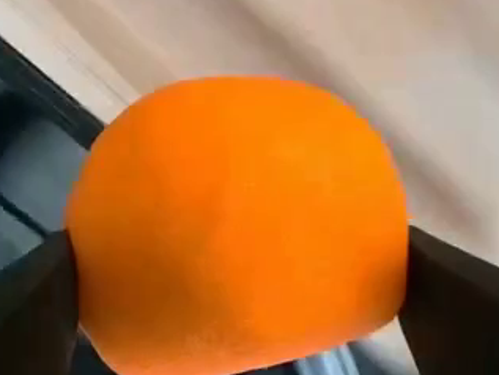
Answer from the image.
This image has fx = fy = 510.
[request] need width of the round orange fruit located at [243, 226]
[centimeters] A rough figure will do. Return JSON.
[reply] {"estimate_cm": 6}
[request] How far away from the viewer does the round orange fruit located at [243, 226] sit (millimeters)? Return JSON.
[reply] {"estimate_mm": 86}
